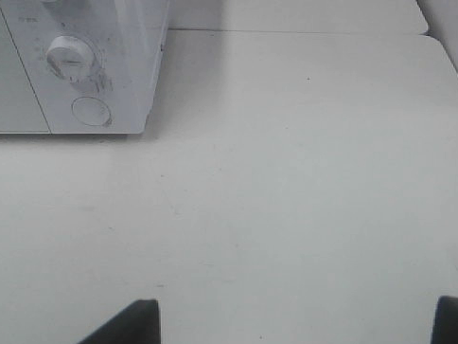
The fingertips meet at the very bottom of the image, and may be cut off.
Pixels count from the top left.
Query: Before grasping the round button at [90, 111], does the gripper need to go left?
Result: yes
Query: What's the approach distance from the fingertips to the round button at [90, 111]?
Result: Looks like 380 mm.
